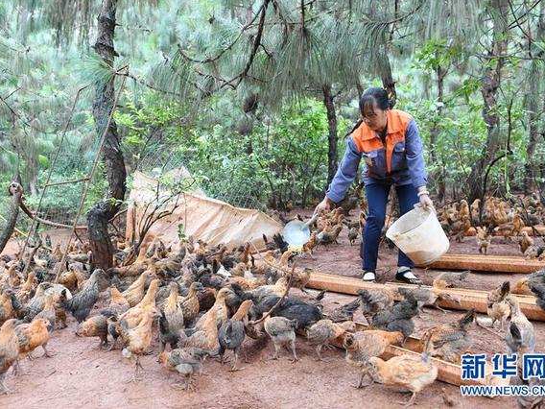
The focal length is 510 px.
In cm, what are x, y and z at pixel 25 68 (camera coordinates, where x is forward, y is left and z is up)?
(968, 471, 259)

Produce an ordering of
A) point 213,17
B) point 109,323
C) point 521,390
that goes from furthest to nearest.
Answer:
1. point 213,17
2. point 109,323
3. point 521,390

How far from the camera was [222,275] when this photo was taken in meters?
6.09

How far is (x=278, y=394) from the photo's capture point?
11.3 ft

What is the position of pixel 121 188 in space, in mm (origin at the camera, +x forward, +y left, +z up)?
(6264, 1856, 194)

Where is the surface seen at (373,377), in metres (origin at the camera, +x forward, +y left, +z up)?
(3.36, -0.66, -1.13)

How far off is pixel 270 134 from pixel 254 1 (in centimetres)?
454

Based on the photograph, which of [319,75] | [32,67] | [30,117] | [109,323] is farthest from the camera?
[30,117]

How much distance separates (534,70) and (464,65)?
288 centimetres

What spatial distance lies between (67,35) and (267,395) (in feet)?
16.6

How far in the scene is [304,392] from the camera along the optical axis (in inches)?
136

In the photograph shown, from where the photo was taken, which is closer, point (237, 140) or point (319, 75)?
point (319, 75)

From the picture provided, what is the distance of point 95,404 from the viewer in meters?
3.43

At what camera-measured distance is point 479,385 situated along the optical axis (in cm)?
318

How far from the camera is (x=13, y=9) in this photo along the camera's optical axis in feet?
26.3

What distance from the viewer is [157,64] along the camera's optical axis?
229 inches

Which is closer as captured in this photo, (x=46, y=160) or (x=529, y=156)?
(x=529, y=156)

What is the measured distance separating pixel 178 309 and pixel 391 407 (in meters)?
2.17

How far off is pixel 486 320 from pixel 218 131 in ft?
23.4

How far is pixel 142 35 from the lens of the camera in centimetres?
1503

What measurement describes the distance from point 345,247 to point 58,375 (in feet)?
17.0

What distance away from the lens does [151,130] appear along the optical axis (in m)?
12.1
